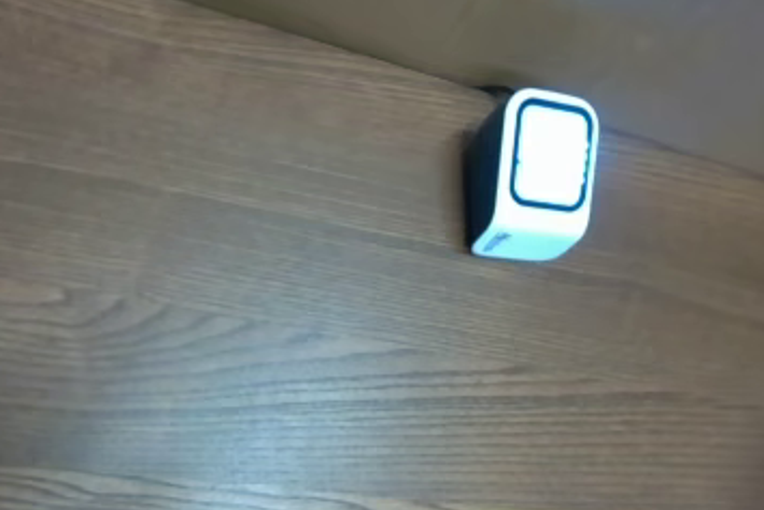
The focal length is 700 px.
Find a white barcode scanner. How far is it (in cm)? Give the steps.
Pixel: (532, 151)
Edge pixels: (531, 89), (531, 259)
Apparent size = 259 - 89 = 170 px
True size ≈ 13.9 cm
Distance from the camera = focal length × true size / apparent size = 700 × 13.9 / 170 = 57.2 cm
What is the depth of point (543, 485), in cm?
58.8
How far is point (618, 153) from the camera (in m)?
0.696
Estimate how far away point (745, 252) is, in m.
0.737
